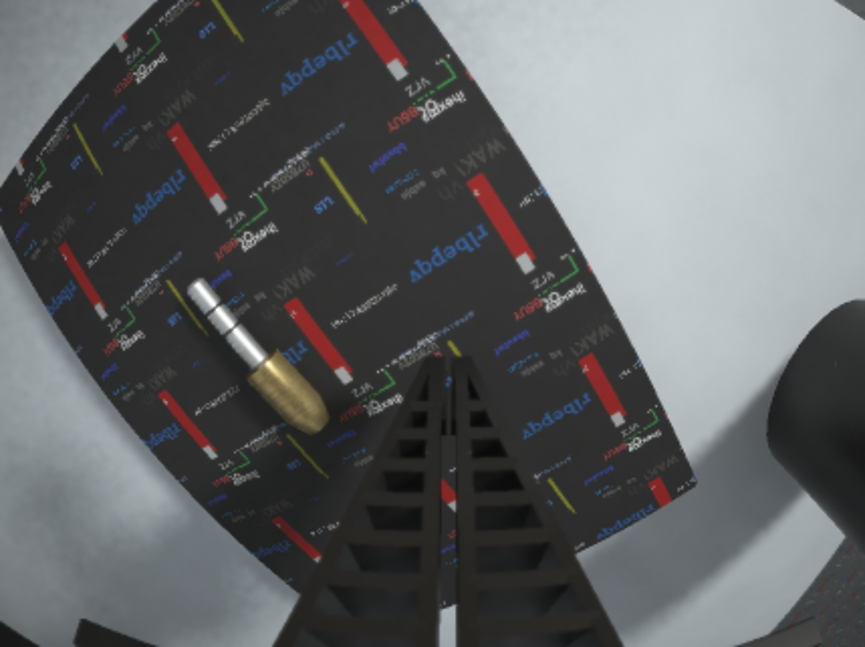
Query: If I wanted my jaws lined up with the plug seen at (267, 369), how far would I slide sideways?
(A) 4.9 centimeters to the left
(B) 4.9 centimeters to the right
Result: A
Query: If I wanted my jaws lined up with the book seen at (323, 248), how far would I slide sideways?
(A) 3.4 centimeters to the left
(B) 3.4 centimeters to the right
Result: A
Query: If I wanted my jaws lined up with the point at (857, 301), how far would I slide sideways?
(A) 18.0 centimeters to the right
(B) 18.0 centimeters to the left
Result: A
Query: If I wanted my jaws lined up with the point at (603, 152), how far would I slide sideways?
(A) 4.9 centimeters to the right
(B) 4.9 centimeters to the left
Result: A
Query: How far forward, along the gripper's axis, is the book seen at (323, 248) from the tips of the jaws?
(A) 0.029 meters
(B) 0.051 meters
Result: A
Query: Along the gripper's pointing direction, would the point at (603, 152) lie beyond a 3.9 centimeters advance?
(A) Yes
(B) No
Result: A
